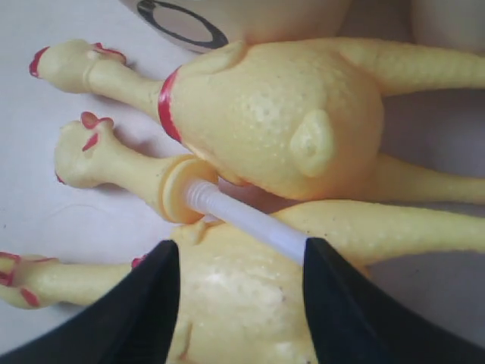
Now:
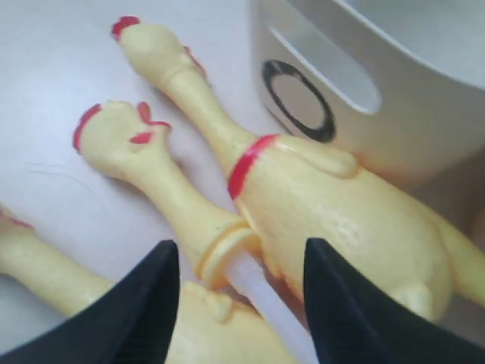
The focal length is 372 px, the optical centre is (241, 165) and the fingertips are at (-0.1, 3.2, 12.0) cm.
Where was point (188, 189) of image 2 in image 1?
[134, 159]
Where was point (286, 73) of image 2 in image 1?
[152, 8]
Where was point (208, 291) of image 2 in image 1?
[183, 227]
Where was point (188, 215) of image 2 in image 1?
[139, 179]
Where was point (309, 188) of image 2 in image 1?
[211, 94]
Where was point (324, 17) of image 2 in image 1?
out of view
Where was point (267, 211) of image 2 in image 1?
[198, 136]
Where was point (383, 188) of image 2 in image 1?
[271, 51]
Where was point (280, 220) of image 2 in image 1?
[206, 137]
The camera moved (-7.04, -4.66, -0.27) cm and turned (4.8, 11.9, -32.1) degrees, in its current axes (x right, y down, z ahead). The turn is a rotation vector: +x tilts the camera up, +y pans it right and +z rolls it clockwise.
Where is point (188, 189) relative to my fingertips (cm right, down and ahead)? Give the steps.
Match in image 1: (134, 159)
Lens distortion: small
Corrected for the turn = (134, 159) rotated by (-4.8, -11.9, 32.1) degrees = (62, 107)
Parallax in x = 62 − 188 = -126 px
Pixels from centre = 62 − 241 = -179 px
Depth = (focal length × move right − pixels from centre × move ahead) / parallax = (372 × (-7.04) − (-179) × (-0.27)) / (-126) = (-2618.88 − 48.33) / (-126) = -2667.21 / (-126) = 21.2 cm
Right of the camera = (x − centre x) × depth / focal length = (188 − 241) × 21.2 / 372 = -3.0 cm
Down from the camera = (y − centre y) × depth / focal length = (189 − 165) × 21.2 / 372 = 1.4 cm
Offset = (right, down, depth) − fingertips = (-3.0, 1.4, 21.2) − (-0.1, 3.2, 12.0) = (-2.9, -1.8, 9.2) cm
Between the fingers? no
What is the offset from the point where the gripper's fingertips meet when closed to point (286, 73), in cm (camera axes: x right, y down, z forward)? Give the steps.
Match in image 1: (152, 8)
Lens distortion: small
Corrected for the turn = (152, 8) rotated by (-4.8, -11.9, 32.1) degrees = (167, -8)
Parallax in x = 167 − 286 = -119 px
Pixels from centre = 167 − 241 = -74 px
Depth = (focal length × move right − pixels from centre × move ahead) / parallax = (372 × (-7.04) − (-74) × (-0.27)) / (-119) = (-2618.88 − 19.98) / (-119) = -2638.86 / (-119) = 22.2 cm
Right of the camera = (x − centre x) × depth / focal length = (286 − 241) × 22.2 / 372 = 2.7 cm
Down from the camera = (y − centre y) × depth / focal length = (73 − 165) × 22.2 / 372 = -5.5 cm
Offset = (right, down, depth) − fingertips = (2.7, -5.5, 22.2) − (-0.1, 3.2, 12.0) = (2.8, -8.7, 10.2) cm
Between the fingers? no
